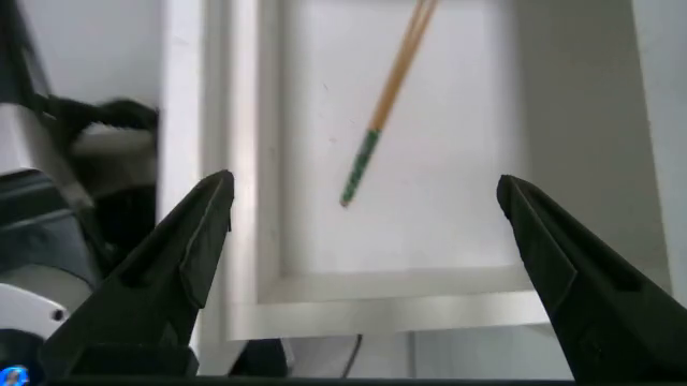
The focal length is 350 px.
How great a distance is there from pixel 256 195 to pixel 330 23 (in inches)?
9.31

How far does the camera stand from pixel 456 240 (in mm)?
330

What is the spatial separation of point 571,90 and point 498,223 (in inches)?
6.37

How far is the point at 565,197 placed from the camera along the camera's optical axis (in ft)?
1.071

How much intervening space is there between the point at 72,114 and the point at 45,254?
24.7 cm

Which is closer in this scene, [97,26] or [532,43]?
[532,43]

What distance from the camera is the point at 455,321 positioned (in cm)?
19.6

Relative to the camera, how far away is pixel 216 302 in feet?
0.587

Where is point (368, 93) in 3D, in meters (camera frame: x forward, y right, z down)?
(0.348, 0.026, -0.096)

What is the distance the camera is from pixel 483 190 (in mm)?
339

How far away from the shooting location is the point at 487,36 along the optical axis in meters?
0.364

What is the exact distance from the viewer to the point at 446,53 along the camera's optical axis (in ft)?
1.178

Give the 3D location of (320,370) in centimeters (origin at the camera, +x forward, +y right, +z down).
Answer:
(47.9, -3.1, 24.6)

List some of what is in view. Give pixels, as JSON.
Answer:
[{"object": "open drawer", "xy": [375, 295]}]

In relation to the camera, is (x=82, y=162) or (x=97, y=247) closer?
(x=97, y=247)

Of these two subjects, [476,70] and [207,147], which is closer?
[207,147]

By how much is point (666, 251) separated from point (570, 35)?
0.290 m

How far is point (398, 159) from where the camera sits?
0.339 m
